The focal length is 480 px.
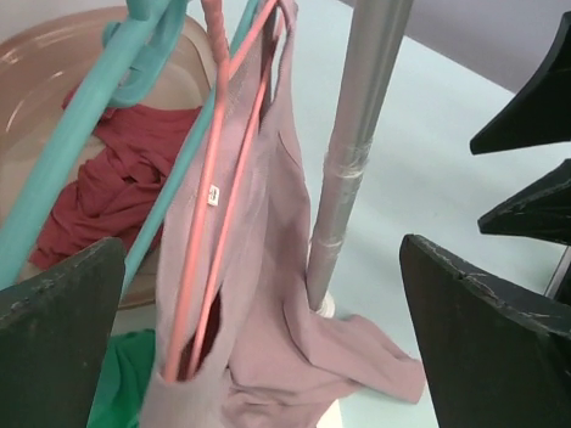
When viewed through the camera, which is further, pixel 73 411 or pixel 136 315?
pixel 136 315

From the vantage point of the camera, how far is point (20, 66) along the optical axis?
60.9cm

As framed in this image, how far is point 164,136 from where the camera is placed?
0.640 metres

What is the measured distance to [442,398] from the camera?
12.0 centimetres

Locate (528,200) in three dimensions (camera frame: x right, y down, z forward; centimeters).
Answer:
(15.3, -0.9, 30.3)

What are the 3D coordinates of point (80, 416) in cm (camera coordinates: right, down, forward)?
(-4.9, 4.9, 11.4)

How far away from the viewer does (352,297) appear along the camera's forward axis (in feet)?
1.961

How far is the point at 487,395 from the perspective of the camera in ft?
0.316

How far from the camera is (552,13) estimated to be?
67.9 cm

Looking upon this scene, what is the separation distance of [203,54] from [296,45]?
20.3 cm

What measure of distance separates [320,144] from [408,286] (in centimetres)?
55.8

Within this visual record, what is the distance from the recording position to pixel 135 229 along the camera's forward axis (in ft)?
1.937

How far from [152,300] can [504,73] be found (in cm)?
65.7

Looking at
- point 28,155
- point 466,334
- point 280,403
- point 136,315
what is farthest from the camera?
point 28,155

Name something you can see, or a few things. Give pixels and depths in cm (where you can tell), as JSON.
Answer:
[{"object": "teal hanger", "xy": [80, 127]}, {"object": "dark red garment", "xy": [105, 187], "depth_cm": 60.2}]

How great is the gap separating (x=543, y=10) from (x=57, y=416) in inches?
31.25

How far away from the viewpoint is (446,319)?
0.382 feet

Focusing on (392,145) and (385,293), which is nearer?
(385,293)
